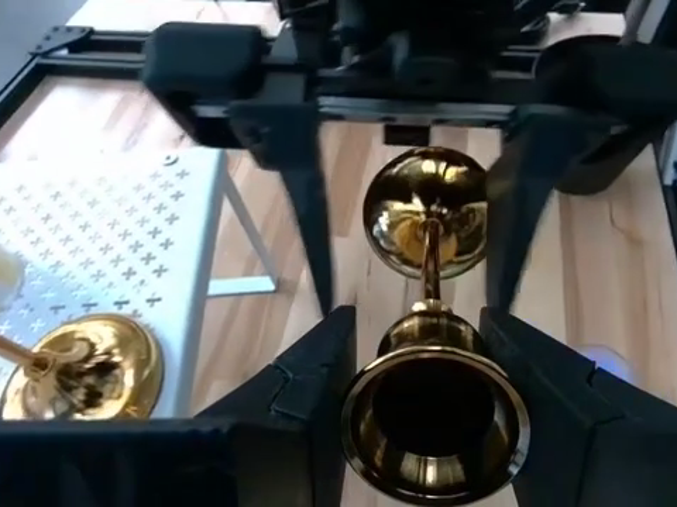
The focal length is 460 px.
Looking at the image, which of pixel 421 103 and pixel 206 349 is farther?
pixel 206 349

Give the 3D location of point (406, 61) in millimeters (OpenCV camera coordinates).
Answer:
(23, -65, 154)

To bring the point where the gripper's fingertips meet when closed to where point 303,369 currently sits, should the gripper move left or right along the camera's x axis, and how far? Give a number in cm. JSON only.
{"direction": "left", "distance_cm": 2.5}

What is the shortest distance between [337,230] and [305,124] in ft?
0.906

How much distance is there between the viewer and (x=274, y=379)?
0.234 feet

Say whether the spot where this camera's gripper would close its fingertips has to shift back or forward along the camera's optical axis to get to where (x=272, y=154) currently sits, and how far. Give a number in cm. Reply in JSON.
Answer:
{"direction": "forward", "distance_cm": 5.0}

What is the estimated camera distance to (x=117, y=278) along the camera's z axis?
0.233 meters

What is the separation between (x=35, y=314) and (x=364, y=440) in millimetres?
207

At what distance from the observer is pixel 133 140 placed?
535 mm

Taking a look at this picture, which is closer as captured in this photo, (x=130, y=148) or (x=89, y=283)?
(x=89, y=283)

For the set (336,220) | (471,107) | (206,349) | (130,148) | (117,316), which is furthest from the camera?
(130,148)

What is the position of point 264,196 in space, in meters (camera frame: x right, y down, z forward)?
(-0.072, -0.057, 0.464)

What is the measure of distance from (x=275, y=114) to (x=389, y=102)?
0.047 m

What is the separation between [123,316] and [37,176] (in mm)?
128

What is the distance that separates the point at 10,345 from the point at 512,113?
198mm

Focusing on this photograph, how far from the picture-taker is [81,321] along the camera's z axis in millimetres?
212

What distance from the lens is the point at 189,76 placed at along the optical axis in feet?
0.492

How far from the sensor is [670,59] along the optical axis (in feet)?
0.476

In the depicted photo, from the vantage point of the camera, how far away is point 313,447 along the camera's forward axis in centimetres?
6.4

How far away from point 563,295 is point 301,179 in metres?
0.288

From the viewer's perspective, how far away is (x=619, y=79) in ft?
0.471

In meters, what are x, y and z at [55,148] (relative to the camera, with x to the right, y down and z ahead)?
(-0.317, -0.118, 0.541)

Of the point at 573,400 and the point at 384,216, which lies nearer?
the point at 573,400

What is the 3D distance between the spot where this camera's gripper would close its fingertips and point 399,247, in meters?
0.063

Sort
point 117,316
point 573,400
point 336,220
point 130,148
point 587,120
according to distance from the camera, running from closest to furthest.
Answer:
point 573,400
point 587,120
point 117,316
point 336,220
point 130,148

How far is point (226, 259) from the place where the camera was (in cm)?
42.6

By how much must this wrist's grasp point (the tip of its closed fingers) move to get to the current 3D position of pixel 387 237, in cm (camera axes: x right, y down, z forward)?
(-0.1, -2.6, 6.2)
